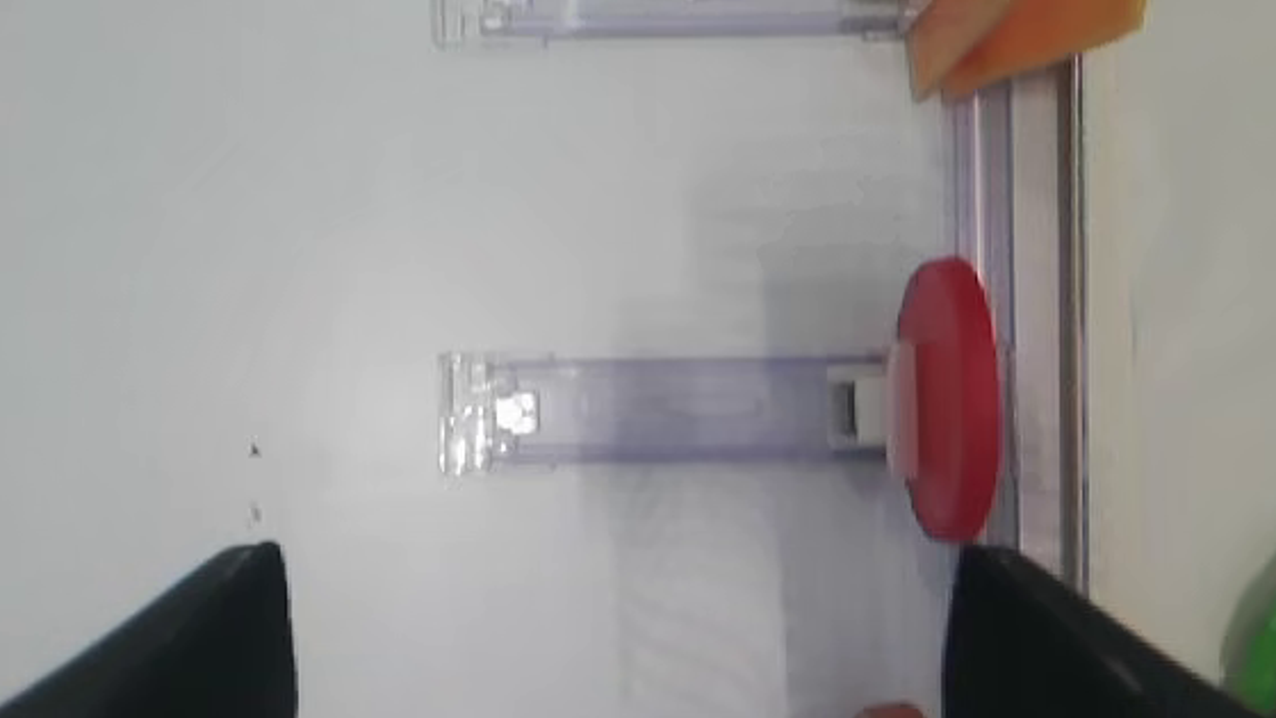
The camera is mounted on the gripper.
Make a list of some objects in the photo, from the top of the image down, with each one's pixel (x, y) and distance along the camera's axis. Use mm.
- red round disc: [944, 317]; 302 mm
- clear plastic slider rail: [495, 411]; 367 mm

